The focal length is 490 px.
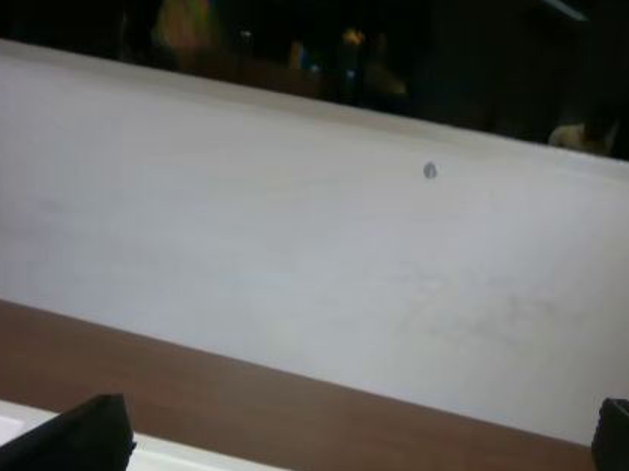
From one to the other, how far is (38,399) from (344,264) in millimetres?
396

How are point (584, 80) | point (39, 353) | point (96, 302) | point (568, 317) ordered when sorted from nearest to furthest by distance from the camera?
1. point (584, 80)
2. point (568, 317)
3. point (39, 353)
4. point (96, 302)

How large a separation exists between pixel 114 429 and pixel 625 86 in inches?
26.37

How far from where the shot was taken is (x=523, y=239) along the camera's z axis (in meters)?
0.618

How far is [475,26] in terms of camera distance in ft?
1.932

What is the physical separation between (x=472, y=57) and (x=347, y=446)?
500 mm

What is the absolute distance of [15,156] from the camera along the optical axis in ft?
2.448

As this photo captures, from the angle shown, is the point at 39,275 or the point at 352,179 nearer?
the point at 352,179

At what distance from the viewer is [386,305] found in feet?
2.211

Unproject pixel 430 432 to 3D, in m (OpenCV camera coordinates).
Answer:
(0.152, 0.259, 0.622)

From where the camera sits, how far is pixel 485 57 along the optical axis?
593mm

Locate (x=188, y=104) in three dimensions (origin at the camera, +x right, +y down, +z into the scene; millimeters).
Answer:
(-169, -178, 681)

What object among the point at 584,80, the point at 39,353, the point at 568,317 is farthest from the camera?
the point at 39,353

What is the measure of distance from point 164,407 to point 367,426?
9.85 inches

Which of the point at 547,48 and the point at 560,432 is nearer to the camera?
the point at 547,48

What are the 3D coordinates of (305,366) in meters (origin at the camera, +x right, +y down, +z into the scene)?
(-0.011, 0.193, 0.716)

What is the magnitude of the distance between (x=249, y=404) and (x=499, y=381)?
0.341m

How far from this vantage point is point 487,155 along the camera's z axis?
2.001 feet

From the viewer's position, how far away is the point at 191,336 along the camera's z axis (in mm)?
745

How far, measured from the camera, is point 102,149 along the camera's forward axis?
717 millimetres

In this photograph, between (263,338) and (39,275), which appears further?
(39,275)

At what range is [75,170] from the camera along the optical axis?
73.2 centimetres

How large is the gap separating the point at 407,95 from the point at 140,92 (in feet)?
1.195
